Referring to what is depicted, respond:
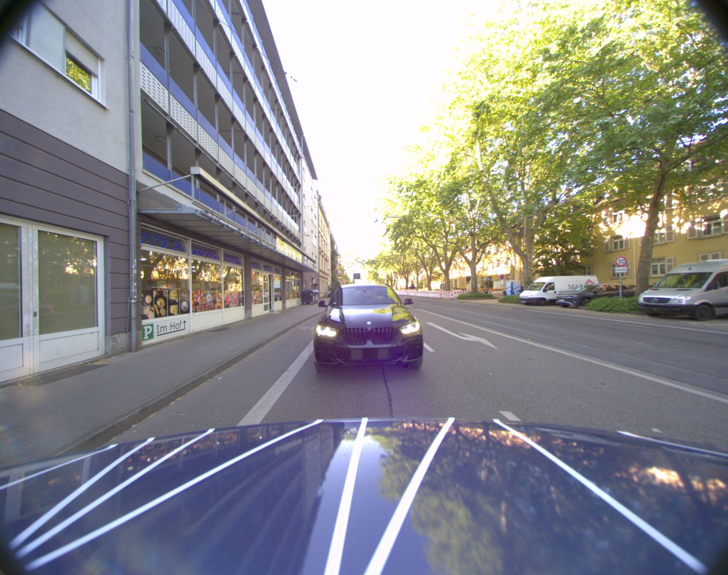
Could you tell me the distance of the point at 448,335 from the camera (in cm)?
868

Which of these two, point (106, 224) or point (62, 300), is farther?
point (106, 224)

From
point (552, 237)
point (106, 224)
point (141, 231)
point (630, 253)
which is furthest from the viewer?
point (552, 237)

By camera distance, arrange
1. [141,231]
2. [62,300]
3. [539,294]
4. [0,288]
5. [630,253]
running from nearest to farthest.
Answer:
[0,288] < [62,300] < [141,231] < [539,294] < [630,253]

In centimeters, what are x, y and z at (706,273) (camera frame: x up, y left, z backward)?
(74, -1481, -1111)

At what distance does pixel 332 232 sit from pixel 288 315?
4514 cm

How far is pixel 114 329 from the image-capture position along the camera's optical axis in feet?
17.3

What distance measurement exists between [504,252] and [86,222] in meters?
52.5

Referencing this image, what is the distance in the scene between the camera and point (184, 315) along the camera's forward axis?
303 inches

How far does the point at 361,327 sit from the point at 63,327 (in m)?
5.29

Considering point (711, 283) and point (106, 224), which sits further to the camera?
point (711, 283)

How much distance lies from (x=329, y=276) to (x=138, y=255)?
45.6 metres

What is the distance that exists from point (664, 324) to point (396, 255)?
187 ft

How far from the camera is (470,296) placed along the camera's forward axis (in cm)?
3336

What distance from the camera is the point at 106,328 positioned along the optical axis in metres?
5.13

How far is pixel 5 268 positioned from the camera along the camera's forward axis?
12.4ft

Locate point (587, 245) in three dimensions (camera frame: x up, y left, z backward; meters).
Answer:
(4.98, -24.72, -28.43)

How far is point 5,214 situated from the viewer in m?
3.65

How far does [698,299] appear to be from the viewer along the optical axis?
1078 centimetres

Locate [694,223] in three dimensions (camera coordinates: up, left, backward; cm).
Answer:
(546, -2695, -2091)

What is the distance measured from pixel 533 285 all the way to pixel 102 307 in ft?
84.5

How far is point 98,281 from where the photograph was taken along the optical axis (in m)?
5.08

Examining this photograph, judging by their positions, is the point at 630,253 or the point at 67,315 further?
the point at 630,253
